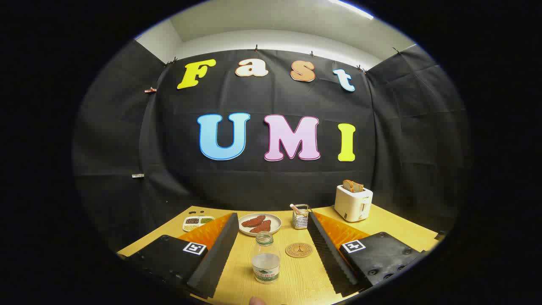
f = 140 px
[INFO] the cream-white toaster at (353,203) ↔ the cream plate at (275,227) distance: 36.4 cm
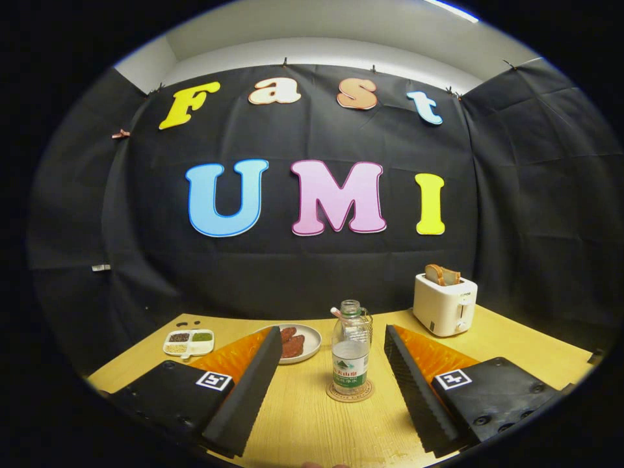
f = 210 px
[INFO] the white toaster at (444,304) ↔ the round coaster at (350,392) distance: 33.6 cm
